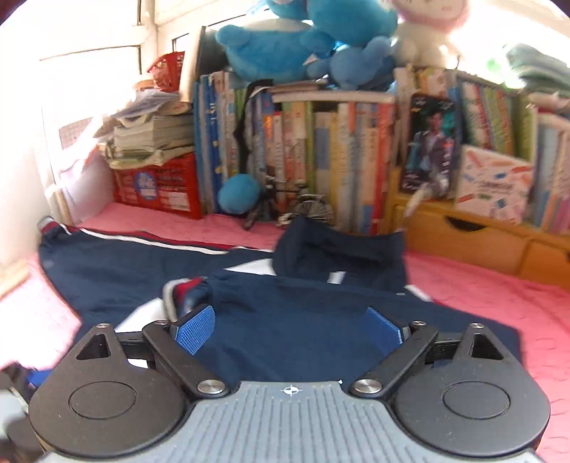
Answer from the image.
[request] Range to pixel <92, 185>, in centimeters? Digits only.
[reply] 57.4
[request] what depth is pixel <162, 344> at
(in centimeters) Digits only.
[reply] 7.2
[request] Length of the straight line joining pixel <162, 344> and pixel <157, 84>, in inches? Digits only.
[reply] 22.8
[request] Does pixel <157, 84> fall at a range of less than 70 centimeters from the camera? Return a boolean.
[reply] True
